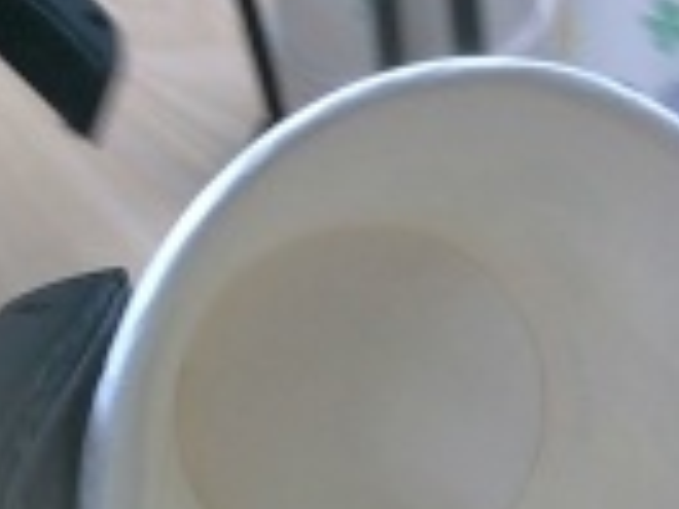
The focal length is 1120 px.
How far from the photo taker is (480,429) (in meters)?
0.137

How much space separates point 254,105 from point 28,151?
0.074 m

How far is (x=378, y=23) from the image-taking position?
239 mm

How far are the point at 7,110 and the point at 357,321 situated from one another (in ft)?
0.913

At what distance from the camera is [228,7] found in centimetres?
40.5

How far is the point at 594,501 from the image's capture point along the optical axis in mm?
123

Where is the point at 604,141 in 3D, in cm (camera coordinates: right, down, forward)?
(2.1, -0.9, 9.0)

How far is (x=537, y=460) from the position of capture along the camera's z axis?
0.450ft

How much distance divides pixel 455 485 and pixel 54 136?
259 millimetres

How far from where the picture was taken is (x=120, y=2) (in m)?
0.417

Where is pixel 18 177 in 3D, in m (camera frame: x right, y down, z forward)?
(-0.100, -0.024, 0.354)

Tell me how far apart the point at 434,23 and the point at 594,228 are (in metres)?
0.160

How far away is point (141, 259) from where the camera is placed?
0.319 meters

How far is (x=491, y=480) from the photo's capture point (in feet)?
0.456

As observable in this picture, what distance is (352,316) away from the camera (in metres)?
0.131

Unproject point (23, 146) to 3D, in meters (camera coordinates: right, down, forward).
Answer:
(-0.101, -0.035, 0.364)

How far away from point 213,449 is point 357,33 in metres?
0.144
